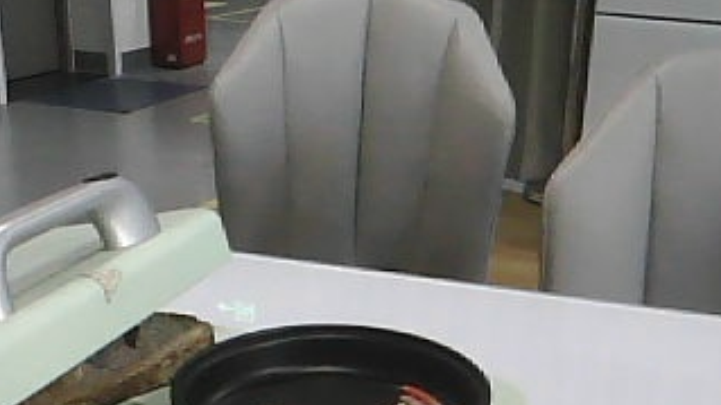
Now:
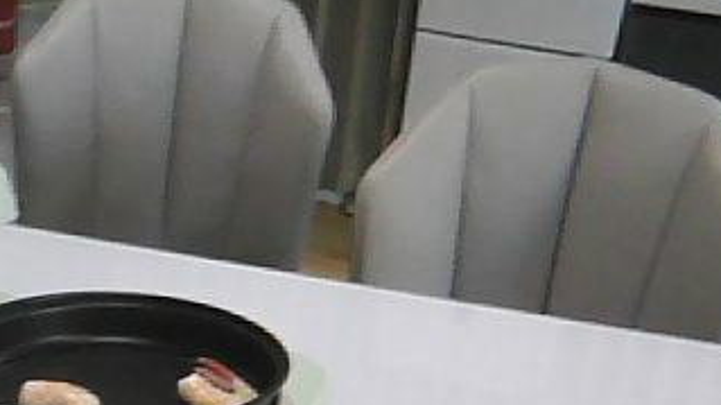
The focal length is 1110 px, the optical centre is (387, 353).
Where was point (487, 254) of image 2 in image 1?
[680, 252]
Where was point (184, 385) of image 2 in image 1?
out of view
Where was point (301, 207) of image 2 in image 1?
[487, 210]
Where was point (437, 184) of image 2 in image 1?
[624, 182]
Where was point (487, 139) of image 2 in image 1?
[675, 133]
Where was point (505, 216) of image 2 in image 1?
[696, 210]
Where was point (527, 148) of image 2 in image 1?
[718, 139]
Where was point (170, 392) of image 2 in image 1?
out of view
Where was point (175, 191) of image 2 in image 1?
[362, 198]
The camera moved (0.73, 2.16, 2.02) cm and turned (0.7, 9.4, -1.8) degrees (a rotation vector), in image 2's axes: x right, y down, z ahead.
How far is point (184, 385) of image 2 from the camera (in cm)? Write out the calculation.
In image 1: out of view, so can't triangulate
Estimated depth ≈ 54.2 cm
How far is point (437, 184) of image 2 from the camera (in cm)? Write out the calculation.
In image 1: (624, 182)
Lens distortion: small
Corrected for the turn = (624, 182) rotated by (-0.7, -9.4, 1.8) degrees = (443, 204)
Shift in y = 204 − 184 = 20 px
Pixels from centre = 204 − 353 = -149 px
Depth = (focal length × move down − pixels from centre × move ahead) / shift = (1110 × 2.16 − (-149) × 2.02) / 20 = (2397.6 − (-300.98)) / 20 = 2698.58 / 20 = 134.9 cm
